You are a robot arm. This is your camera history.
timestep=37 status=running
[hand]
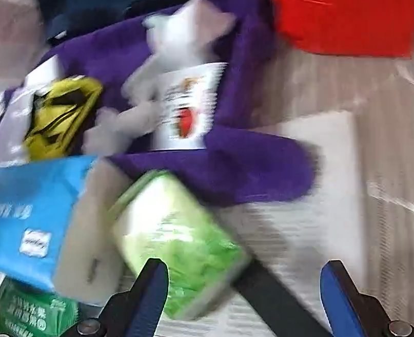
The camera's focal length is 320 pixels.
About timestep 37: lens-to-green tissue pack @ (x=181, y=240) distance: 16 cm.
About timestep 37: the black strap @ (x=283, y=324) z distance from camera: 14 cm.
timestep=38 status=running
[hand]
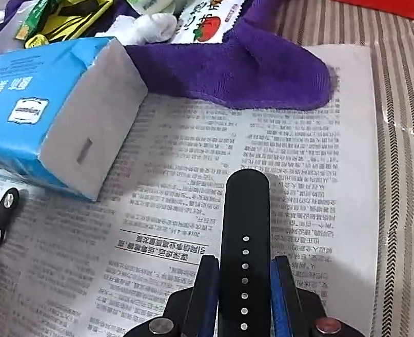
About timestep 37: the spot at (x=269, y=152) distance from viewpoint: 18 cm.
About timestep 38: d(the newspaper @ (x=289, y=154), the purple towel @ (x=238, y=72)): 5 cm.
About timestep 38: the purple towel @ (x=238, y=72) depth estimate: 17 cm.
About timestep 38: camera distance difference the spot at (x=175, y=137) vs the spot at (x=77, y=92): 4 cm.
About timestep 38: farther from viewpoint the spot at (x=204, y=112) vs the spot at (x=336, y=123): The spot at (x=204, y=112).
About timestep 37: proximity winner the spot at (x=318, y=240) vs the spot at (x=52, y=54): The spot at (x=318, y=240).
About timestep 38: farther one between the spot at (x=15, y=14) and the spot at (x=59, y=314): The spot at (x=15, y=14).
